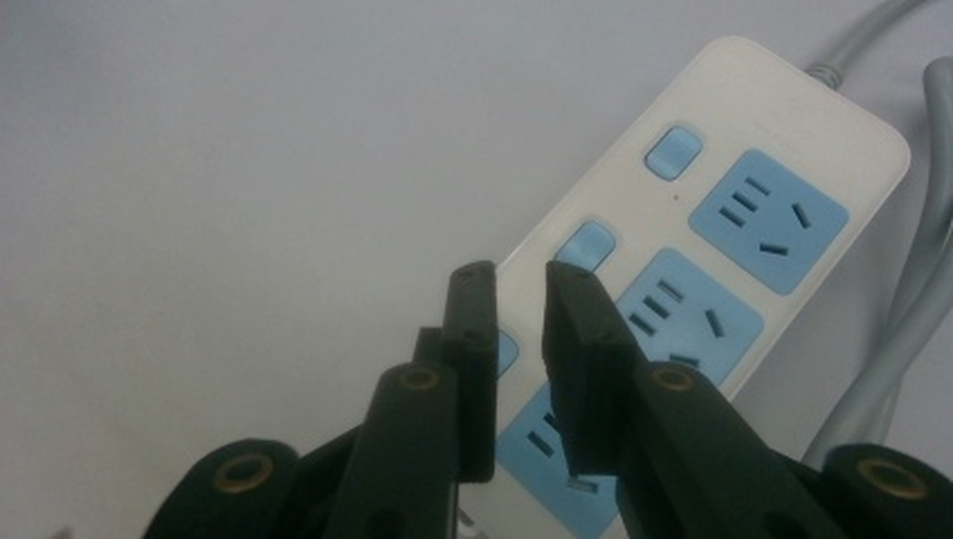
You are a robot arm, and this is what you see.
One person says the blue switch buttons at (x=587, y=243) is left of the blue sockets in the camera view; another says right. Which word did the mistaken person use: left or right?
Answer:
right
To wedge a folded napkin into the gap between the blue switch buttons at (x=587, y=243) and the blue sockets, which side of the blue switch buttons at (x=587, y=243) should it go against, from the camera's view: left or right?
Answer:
right
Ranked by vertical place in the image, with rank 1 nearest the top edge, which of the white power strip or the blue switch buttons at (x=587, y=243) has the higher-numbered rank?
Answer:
the blue switch buttons
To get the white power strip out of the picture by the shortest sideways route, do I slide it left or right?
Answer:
right
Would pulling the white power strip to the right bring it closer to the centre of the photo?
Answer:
no
